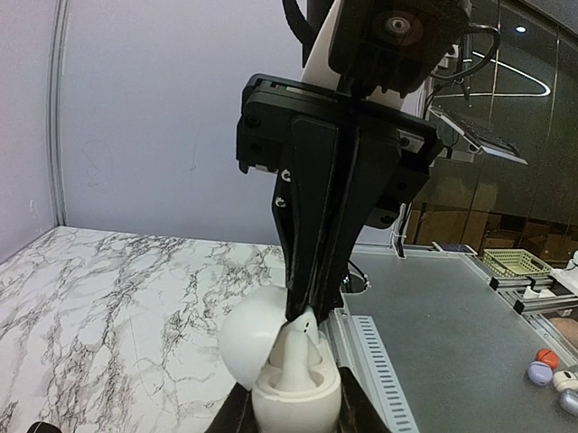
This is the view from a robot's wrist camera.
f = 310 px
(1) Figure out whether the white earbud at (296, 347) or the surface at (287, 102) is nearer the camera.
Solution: Pretty sure it's the white earbud at (296, 347).
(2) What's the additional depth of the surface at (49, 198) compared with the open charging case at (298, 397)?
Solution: Depth difference is 64.2cm.
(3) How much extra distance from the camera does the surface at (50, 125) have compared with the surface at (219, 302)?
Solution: It's 13.4cm deeper.
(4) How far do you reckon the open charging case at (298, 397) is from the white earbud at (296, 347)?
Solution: Looks like 1.4cm.
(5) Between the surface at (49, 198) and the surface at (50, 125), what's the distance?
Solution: I get 21.4cm.
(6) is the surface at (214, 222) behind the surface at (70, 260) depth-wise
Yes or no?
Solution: yes
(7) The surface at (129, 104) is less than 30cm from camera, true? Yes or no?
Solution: no
